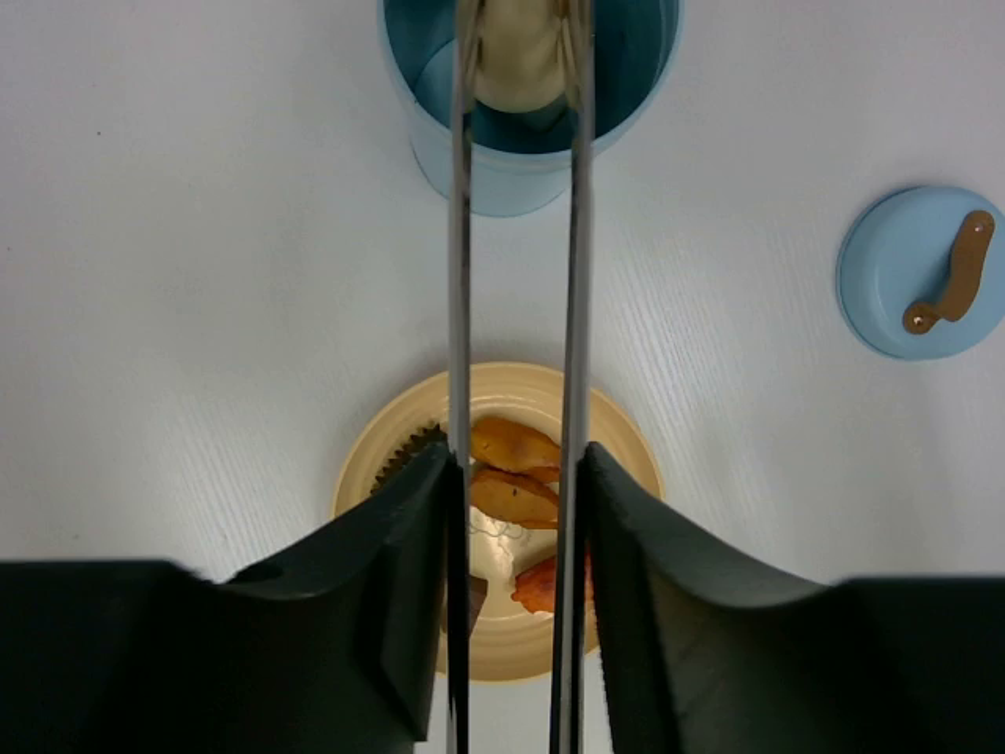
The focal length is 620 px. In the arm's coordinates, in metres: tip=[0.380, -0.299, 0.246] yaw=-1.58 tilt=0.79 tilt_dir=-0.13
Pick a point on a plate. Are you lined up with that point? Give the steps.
Plate: at (511, 636)
Spot straight below the gripper: (477, 380)
Gap right in the image ≈ 0.020 m
Gap up in the image ≈ -0.166 m
Image right, in the arm's axes = (cos(yaw), sin(yaw)) = (cos(-1.58), sin(-1.58)) = (-0.009, -1.000)
Image up, in the arm's axes = (-sin(yaw), cos(yaw)) = (1.000, -0.009)
Move = gap right × image right + gap up × image up = 0.020 × (-0.009, -1.000) + (-0.166) × (1.000, -0.009) = (-0.166, -0.019) m
Target = tip + move = (0.380, -0.299) + (-0.166, -0.019) = (0.214, -0.318) m
Distance to move = √((-0.166)² + (-0.019)²) = 0.167 m
Lined up (within 0.02 m)? 0.167 ≥ 0.02, so no
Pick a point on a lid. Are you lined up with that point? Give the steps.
Lid: at (895, 267)
Spot straight below the gripper: (477, 380)
Gap right in the image ≈ 0.250 m
Gap up in the image ≈ 0.065 m
Image right, in the arm's axes = (cos(yaw), sin(yaw)) = (cos(-1.58), sin(-1.58)) = (-0.009, -1.000)
Image up, in the arm's axes = (-sin(yaw), cos(yaw)) = (1.000, -0.009)
Move = gap right × image right + gap up × image up = 0.250 × (-0.009, -1.000) + 0.065 × (1.000, -0.009) = (0.063, -0.251) m
Target = tip + move = (0.380, -0.299) + (0.063, -0.251) = (0.443, -0.550) m
Distance to move = √(0.063² + (-0.251)²) = 0.259 m
Lined up (within 0.02 m)? 0.259 ≥ 0.02, so no
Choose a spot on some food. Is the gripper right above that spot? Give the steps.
Food: at (504, 495)
Spot straight below the gripper: (477, 380)
Gap right in the image ≈ 0.015 m
Gap up in the image ≈ -0.068 m
Image right, in the arm's axes = (cos(yaw), sin(yaw)) = (cos(-1.58), sin(-1.58)) = (-0.009, -1.000)
Image up, in the arm's axes = (-sin(yaw), cos(yaw)) = (1.000, -0.009)
Move = gap right × image right + gap up × image up = 0.015 × (-0.009, -1.000) + (-0.068) × (1.000, -0.009) = (-0.068, -0.014) m
Target = tip + move = (0.380, -0.299) + (-0.068, -0.014) = (0.312, -0.313) m
Distance to move = √((-0.068)² + (-0.014)²) = 0.069 m
Lined up (within 0.02 m)? 0.069 ≥ 0.02, so no
